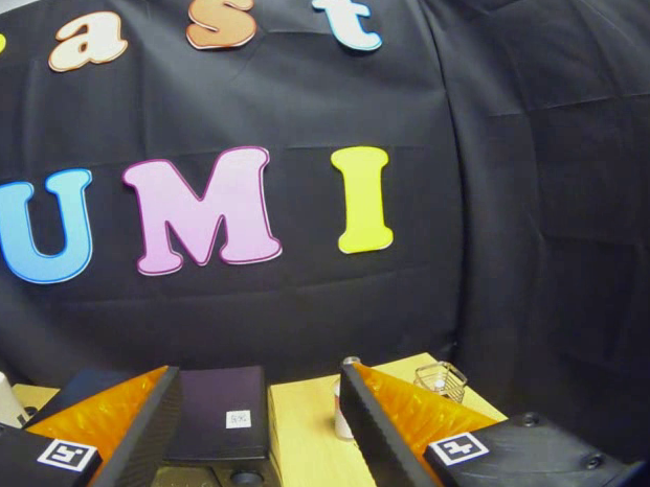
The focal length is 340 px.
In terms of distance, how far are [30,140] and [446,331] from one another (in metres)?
1.36

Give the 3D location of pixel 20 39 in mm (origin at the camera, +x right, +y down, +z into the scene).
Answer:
(-852, -712, 514)

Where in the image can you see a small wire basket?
(441, 379)

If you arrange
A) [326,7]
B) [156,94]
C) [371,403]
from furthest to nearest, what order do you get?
[326,7], [156,94], [371,403]

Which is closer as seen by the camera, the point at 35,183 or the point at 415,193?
the point at 35,183

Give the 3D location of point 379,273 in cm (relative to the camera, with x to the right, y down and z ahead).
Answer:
(14.9, 9.2, 92.1)

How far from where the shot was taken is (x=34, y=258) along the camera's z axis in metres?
0.62

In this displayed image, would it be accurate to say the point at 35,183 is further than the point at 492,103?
No

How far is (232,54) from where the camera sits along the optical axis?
0.76 metres

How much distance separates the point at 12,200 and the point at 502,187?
1.38 meters

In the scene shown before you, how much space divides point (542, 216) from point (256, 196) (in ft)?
2.75

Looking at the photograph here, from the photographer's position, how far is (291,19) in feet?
2.67

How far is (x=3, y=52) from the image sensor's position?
19.63 inches

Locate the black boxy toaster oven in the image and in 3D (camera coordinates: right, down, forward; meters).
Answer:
(223,448), at (-0.089, 0.242, 0.278)

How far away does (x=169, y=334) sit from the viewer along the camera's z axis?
753 millimetres

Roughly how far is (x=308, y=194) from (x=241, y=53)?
1.587 ft

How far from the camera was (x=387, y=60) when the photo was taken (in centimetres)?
92.3

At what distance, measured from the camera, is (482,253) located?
39.29 inches

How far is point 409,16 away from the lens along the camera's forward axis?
957 mm
